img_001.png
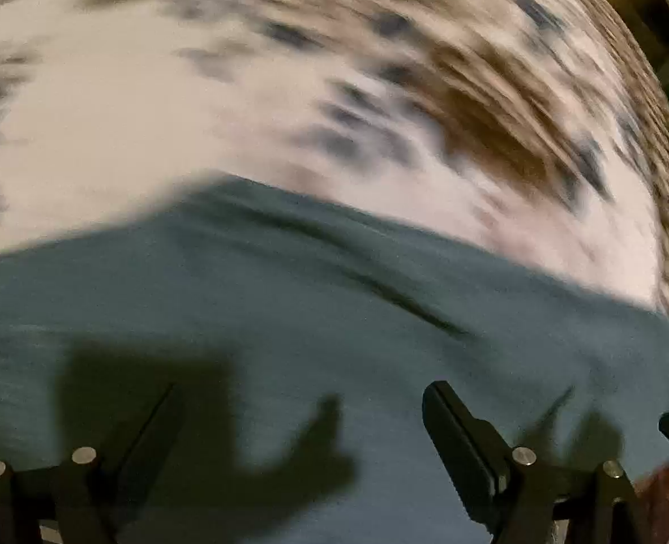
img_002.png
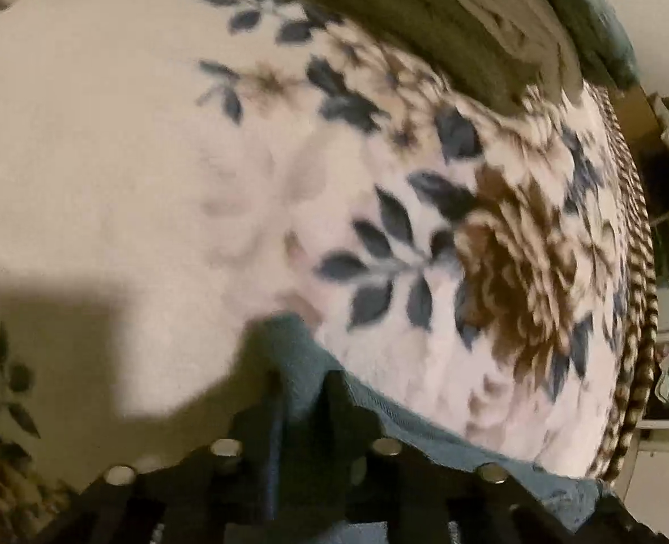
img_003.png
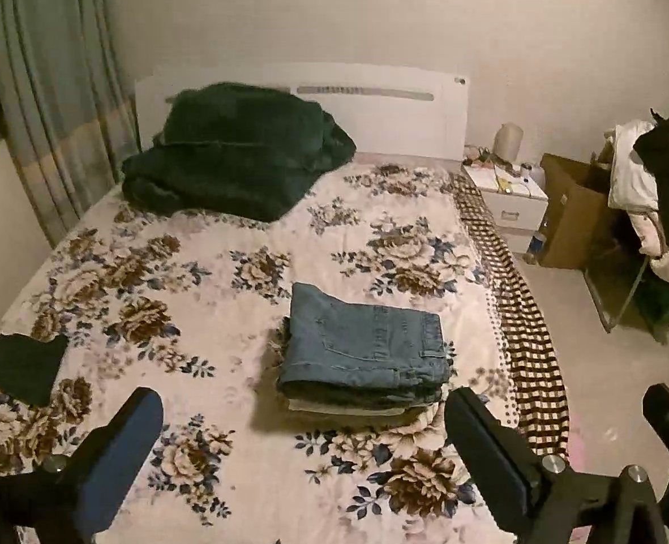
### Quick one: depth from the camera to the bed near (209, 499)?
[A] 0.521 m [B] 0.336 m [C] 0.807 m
A

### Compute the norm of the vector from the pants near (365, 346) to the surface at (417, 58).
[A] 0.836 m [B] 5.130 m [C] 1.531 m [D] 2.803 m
C

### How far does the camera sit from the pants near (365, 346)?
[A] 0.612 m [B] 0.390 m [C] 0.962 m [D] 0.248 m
A

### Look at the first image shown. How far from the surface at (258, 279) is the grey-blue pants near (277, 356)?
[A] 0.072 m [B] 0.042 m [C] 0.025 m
B

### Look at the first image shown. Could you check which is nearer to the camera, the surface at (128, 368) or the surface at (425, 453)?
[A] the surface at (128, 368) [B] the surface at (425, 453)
A

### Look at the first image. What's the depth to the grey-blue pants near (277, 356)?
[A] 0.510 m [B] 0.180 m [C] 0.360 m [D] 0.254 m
B

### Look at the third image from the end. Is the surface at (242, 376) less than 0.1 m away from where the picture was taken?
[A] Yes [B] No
B

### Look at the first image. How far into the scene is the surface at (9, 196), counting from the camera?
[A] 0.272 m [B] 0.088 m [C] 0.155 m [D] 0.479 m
C

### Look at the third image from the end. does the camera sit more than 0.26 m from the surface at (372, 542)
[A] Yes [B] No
B

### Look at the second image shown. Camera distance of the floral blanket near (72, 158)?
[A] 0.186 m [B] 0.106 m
B

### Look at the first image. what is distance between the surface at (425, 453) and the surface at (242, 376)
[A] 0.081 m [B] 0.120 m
B

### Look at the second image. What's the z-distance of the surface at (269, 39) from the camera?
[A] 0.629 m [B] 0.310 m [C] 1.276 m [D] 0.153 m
D

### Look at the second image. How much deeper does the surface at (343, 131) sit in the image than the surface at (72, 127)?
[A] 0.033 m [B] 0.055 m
B

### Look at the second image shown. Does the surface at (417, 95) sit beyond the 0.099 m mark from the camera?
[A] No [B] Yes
B

